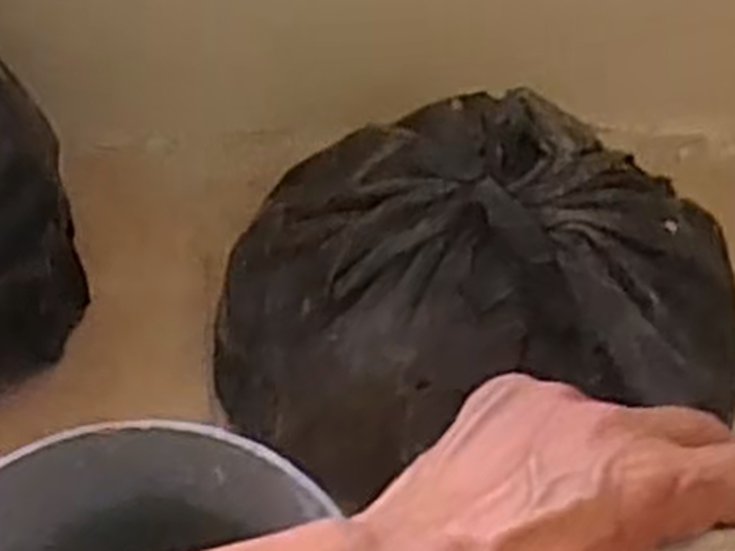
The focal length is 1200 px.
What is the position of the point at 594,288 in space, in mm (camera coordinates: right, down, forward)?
(101, 6, 547)

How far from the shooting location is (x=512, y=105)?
0.538 meters

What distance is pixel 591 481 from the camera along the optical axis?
1.089 ft

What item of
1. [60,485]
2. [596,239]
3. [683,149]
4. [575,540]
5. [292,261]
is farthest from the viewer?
[683,149]

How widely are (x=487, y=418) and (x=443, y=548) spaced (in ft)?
0.153

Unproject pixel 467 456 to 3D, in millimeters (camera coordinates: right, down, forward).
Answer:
(29, 53, 355)

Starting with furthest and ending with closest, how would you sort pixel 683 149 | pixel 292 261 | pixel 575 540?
1. pixel 683 149
2. pixel 292 261
3. pixel 575 540

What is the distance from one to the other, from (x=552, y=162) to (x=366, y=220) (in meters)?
0.094

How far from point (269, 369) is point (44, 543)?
6.68 inches

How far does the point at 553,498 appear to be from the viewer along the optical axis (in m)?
0.332

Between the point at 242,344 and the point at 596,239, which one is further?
the point at 242,344

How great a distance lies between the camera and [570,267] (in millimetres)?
543

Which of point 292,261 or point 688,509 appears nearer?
point 688,509

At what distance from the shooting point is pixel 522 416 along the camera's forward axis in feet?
1.170

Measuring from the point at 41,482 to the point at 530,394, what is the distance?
0.678ft

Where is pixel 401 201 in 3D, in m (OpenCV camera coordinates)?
(0.016, -0.035, 0.573)

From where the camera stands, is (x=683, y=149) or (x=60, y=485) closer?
(x=60, y=485)

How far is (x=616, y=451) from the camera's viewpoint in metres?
0.336

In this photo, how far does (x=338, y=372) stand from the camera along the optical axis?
22.11 inches

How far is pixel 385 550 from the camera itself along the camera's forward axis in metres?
0.331

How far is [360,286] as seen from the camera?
1.885ft

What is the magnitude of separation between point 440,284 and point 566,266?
0.057 m

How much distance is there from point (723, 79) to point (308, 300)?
0.357 meters
